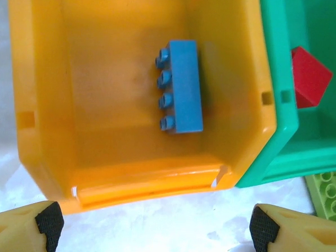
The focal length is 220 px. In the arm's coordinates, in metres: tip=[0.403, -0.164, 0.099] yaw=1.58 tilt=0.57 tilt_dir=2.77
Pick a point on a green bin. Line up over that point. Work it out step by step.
Green bin: pixel (284, 117)
Spot straight below the gripper: (138, 193)
Offset right in the image ~ 0.068 m
Offset up in the image ~ 0.043 m
Image right, in the arm's axes = (cos(yaw), sin(yaw)) = (cos(1.58), sin(1.58)) = (-0.009, 1.000)
Image up, in the arm's axes = (-sin(yaw), cos(yaw)) = (-1.000, -0.009)
Move = offset right * image right + offset up * image up = 0.068 * (-0.009, 1.000) + 0.043 * (-1.000, -0.009) = (-0.044, 0.068) m
Target = tip + move = (0.403, -0.164) + (-0.044, 0.068) = (0.359, -0.096) m
Length of the move = sqrt((-0.044)**2 + 0.068**2) = 0.081 m
Lined up to begin with (within 0.02 m)? 0.081 >= 0.02, so no
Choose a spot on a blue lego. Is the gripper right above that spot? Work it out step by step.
Blue lego: pixel (181, 86)
Spot straight below the gripper: (138, 193)
Offset right in the image ~ 0.030 m
Offset up in the image ~ 0.070 m
Image right, in the arm's axes = (cos(yaw), sin(yaw)) = (cos(1.58), sin(1.58)) = (-0.009, 1.000)
Image up, in the arm's axes = (-sin(yaw), cos(yaw)) = (-1.000, -0.009)
Move = offset right * image right + offset up * image up = 0.030 * (-0.009, 1.000) + 0.070 * (-1.000, -0.009) = (-0.070, 0.029) m
Target = tip + move = (0.403, -0.164) + (-0.070, 0.029) = (0.333, -0.135) m
Length of the move = sqrt((-0.070)**2 + 0.029**2) = 0.076 m
Lined up (within 0.02 m)? 0.076 >= 0.02, so no
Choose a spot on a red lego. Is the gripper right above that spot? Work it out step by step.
Red lego: pixel (309, 78)
Spot straight below the gripper: (138, 193)
Offset right in the image ~ 0.133 m
Offset up in the image ~ 0.082 m
Image right, in the arm's axes = (cos(yaw), sin(yaw)) = (cos(1.58), sin(1.58)) = (-0.009, 1.000)
Image up, in the arm's axes = (-sin(yaw), cos(yaw)) = (-1.000, -0.009)
Move = offset right * image right + offset up * image up = 0.133 * (-0.009, 1.000) + 0.082 * (-1.000, -0.009) = (-0.083, 0.132) m
Target = tip + move = (0.403, -0.164) + (-0.083, 0.132) = (0.320, -0.032) m
Length of the move = sqrt((-0.083)**2 + 0.132**2) = 0.156 m
Lined up (within 0.02 m)? 0.156 >= 0.02, so no
